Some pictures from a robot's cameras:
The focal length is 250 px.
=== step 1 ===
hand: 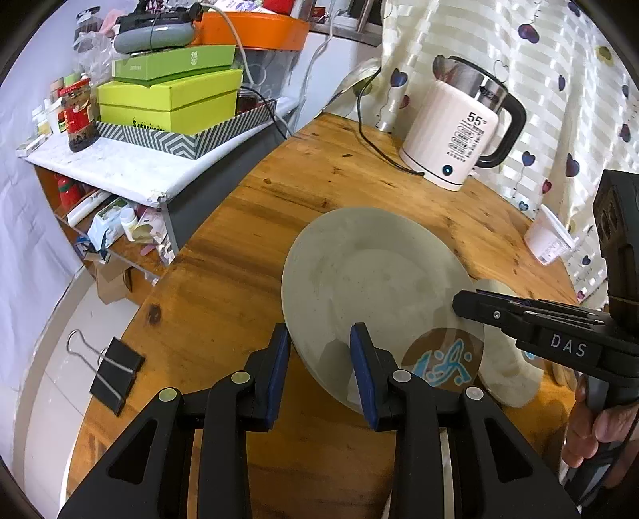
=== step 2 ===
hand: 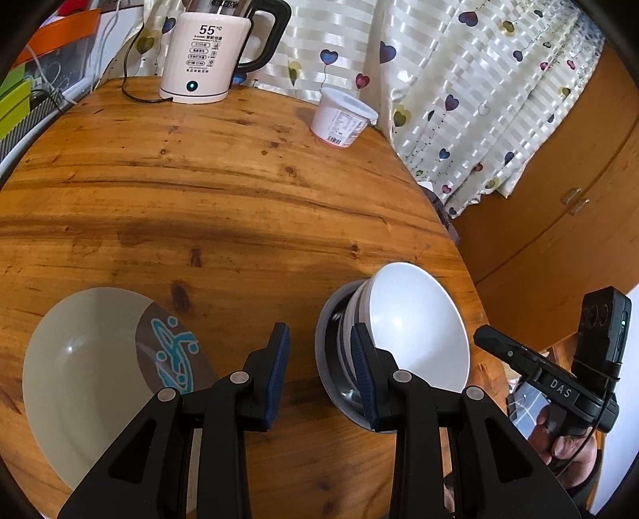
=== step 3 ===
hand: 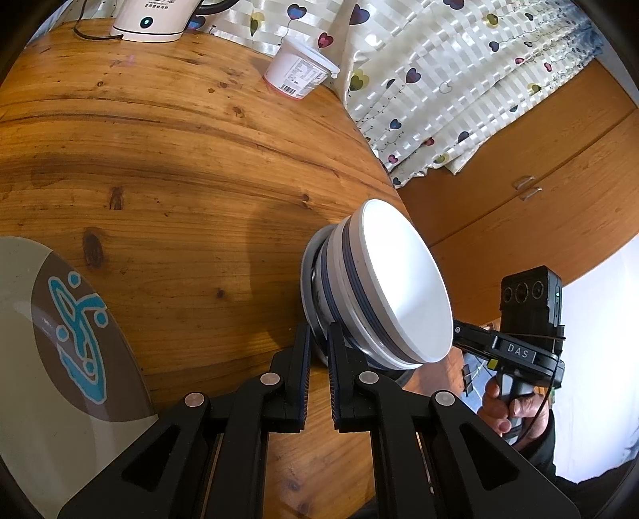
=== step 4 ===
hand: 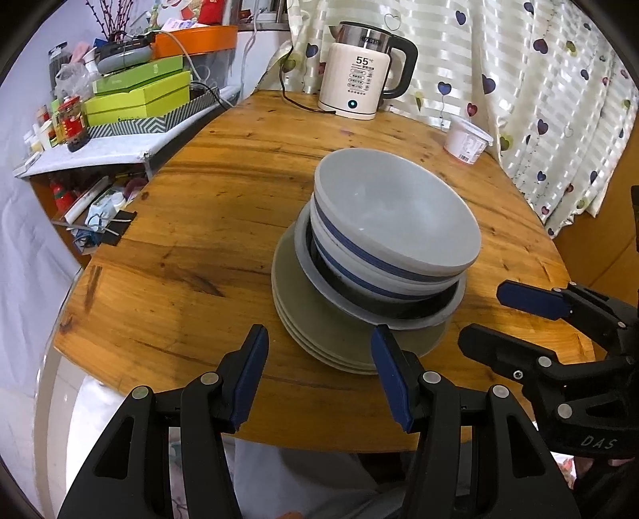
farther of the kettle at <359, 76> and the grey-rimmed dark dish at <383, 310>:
the kettle
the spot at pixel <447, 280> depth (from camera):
116 mm
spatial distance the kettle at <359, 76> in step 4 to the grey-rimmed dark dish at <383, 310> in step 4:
511 mm
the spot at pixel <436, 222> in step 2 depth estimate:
437 mm
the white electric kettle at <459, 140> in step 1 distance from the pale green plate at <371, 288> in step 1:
341 mm
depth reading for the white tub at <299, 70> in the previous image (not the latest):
295 mm
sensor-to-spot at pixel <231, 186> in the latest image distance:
270 mm
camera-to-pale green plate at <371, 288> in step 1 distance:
153 mm
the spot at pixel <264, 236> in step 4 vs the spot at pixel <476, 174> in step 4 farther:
the spot at pixel <476, 174> in step 4
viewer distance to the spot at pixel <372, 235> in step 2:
314 mm
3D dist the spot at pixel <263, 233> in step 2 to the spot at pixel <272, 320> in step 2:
91 mm
